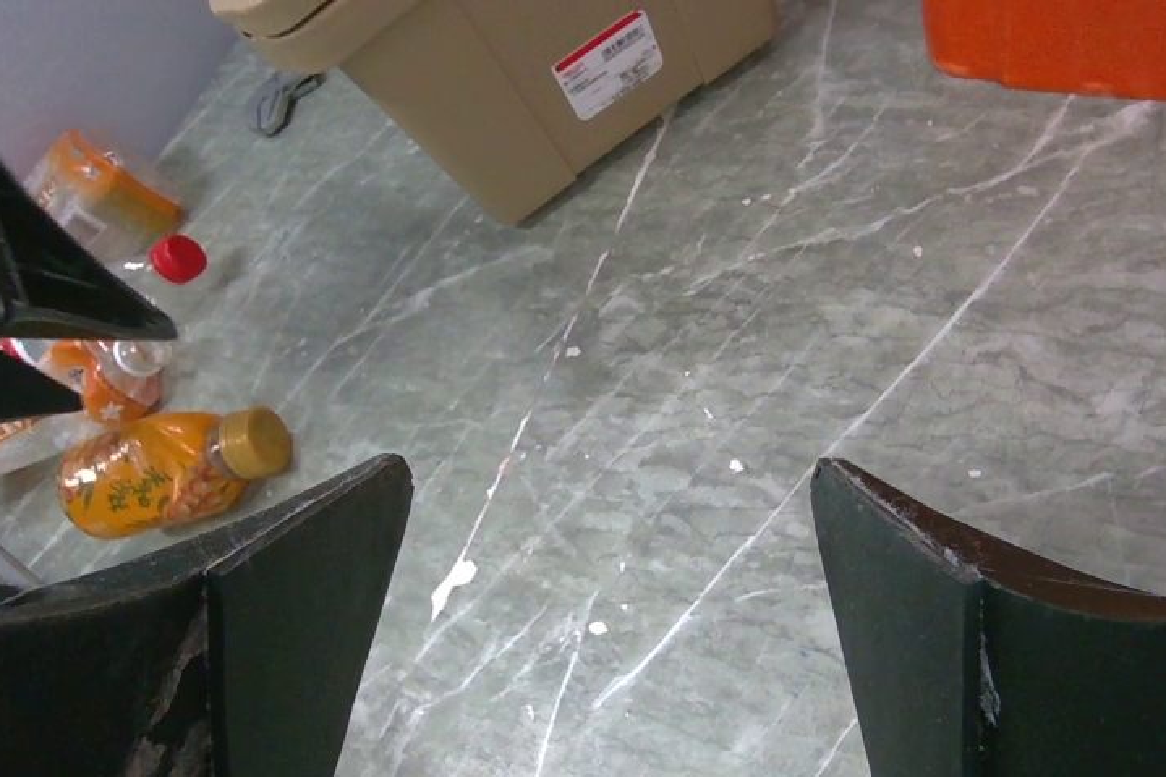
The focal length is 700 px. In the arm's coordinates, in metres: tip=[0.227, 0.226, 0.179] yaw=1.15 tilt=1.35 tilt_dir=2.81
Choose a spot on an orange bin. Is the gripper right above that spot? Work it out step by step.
Orange bin: at (1147, 49)
Going straight down, the gripper lands at: (785, 598)
Offset right in the picture ≈ 0.180 m
Offset up in the picture ≈ 0.208 m
Picture right, in the arm's axes = (cos(yaw), sin(yaw)) = (cos(1.15), sin(1.15)) = (0.408, 0.913)
Picture up, in the arm's axes = (-sin(yaw), cos(yaw)) = (-0.913, 0.408)
Move = offset right × picture right + offset up × picture up = 0.180 × (0.408, 0.913) + 0.208 × (-0.913, 0.408) = (-0.116, 0.249) m
Goal = tip + move = (0.227, 0.226) + (-0.116, 0.249) = (0.111, 0.475) m
Distance to move = √((-0.116)² + 0.249²) = 0.275 m
Lined up (within 0.02 m)? 0.275 ≥ 0.02, so no
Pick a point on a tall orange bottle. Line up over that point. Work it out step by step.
Tall orange bottle: at (159, 473)
Going straight down, the gripper lands at: (785, 598)
Offset right in the picture ≈ -0.333 m
Offset up in the picture ≈ 0.080 m
Picture right, in the arm's axes = (cos(yaw), sin(yaw)) = (cos(1.15), sin(1.15)) = (0.408, 0.913)
Picture up, in the arm's axes = (-sin(yaw), cos(yaw)) = (-0.913, 0.408)
Move = offset right × picture right + offset up × picture up = -0.333 × (0.408, 0.913) + 0.080 × (-0.913, 0.408) = (-0.209, -0.271) m
Goal = tip + move = (0.227, 0.226) + (-0.209, -0.271) = (0.018, -0.045) m
Distance to move = √((-0.209)² + (-0.271)²) = 0.342 m
Lined up to begin with (within 0.02 m)? 0.342 ≥ 0.02, so no
